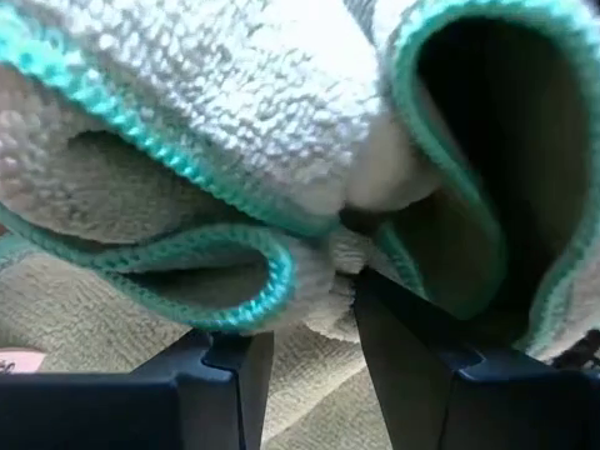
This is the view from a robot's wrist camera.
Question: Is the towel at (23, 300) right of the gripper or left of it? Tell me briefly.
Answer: Hmm, left.

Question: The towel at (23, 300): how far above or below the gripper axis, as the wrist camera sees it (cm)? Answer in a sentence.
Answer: It's 0.8 cm down.

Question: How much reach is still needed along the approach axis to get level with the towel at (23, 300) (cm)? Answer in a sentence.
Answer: I'd say 0.9 cm.

